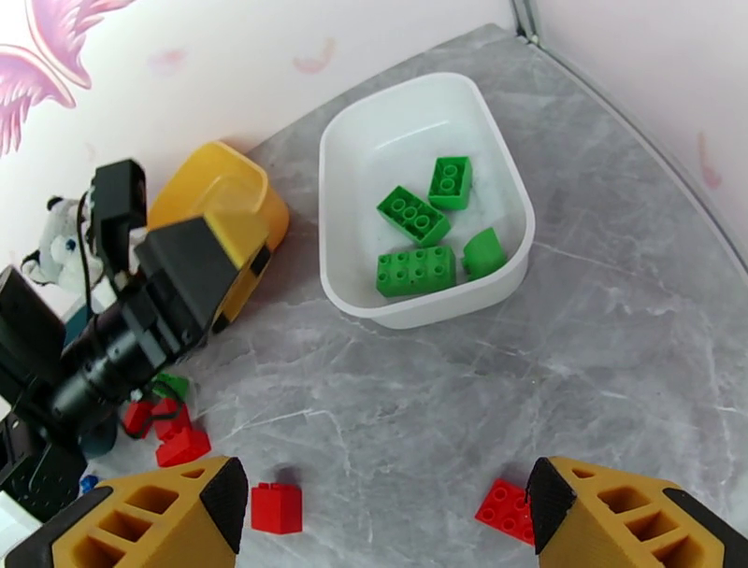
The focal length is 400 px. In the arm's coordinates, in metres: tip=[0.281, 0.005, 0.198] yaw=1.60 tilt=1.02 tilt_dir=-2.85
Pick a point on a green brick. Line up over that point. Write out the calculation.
Green brick: at (409, 214)
Going straight down, the gripper lands at: (495, 473)
Offset right in the image ≈ -0.049 m
Offset up in the image ≈ 0.221 m
Image right, in the arm's axes = (cos(yaw), sin(yaw)) = (cos(1.60), sin(1.60)) = (-0.029, 1.000)
Image up, in the arm's axes = (-sin(yaw), cos(yaw)) = (-1.000, -0.029)
Move = offset right × image right + offset up × image up = -0.049 × (-0.029, 1.000) + 0.221 × (-1.000, -0.029) = (-0.220, -0.055) m
Target = tip + move = (0.281, 0.005) + (-0.220, -0.055) = (0.061, -0.050) m
Length of the move = √((-0.220)² + (-0.055)²) = 0.227 m
Lined up before moving (within 0.02 m)? 0.227 ≥ 0.02, so no
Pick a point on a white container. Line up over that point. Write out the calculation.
White container: at (385, 143)
Going straight down, the gripper lands at: (495, 473)
Offset right in the image ≈ -0.072 m
Offset up in the image ≈ 0.335 m
Image right, in the arm's axes = (cos(yaw), sin(yaw)) = (cos(1.60), sin(1.60)) = (-0.029, 1.000)
Image up, in the arm's axes = (-sin(yaw), cos(yaw)) = (-1.000, -0.029)
Move = offset right × image right + offset up × image up = -0.072 × (-0.029, 1.000) + 0.335 × (-1.000, -0.029) = (-0.333, -0.082) m
Target = tip + move = (0.281, 0.005) + (-0.333, -0.082) = (-0.052, -0.077) m
Length of the move = √((-0.333)² + (-0.082)²) = 0.343 m
Lined up before moving (within 0.02 m)? 0.343 ≥ 0.02, so no
